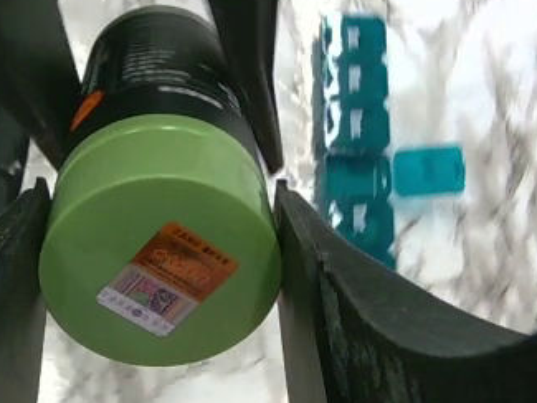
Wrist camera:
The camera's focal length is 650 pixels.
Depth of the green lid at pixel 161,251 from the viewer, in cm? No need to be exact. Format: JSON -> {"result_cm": 13}
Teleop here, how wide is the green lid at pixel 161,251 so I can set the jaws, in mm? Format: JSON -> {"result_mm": 45}
